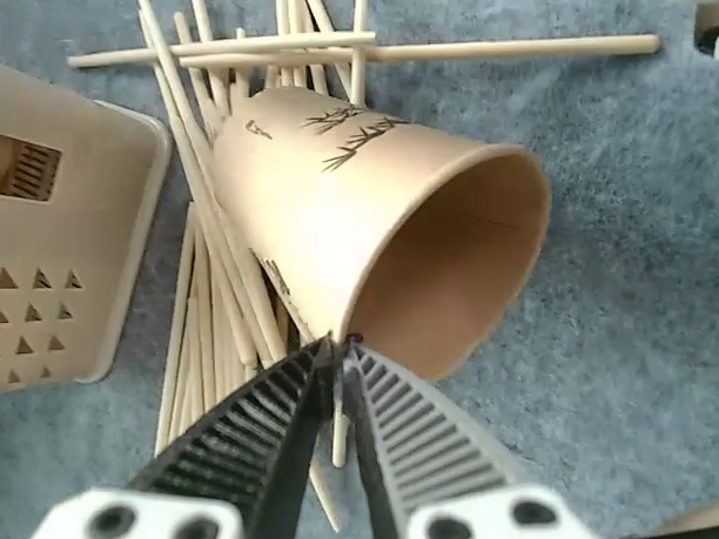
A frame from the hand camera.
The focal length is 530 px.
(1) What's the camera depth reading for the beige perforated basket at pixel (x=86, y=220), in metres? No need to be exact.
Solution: 0.24 metres
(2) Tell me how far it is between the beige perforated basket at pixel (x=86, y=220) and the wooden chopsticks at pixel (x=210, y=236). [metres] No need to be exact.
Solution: 0.06 metres
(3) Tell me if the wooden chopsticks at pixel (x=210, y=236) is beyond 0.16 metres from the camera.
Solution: yes
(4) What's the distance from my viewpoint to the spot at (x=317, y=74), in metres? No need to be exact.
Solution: 0.23 metres
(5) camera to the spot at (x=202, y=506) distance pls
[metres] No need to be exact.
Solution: 0.08 metres
